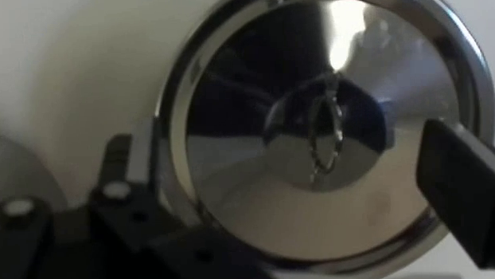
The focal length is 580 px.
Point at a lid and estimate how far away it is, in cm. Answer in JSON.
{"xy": [330, 56], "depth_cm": 16.6}
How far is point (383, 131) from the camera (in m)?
0.165
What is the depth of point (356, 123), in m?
0.166
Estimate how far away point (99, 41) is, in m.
0.205
